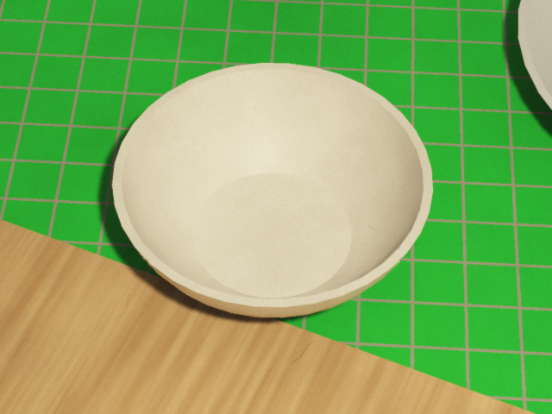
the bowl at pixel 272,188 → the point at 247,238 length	2.4 centimetres
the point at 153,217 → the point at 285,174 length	5.3 centimetres
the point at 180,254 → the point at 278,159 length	5.4 centimetres
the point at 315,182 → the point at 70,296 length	9.4 centimetres
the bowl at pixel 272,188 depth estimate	52.9 centimetres
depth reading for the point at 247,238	51.5 centimetres
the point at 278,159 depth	53.4 centimetres
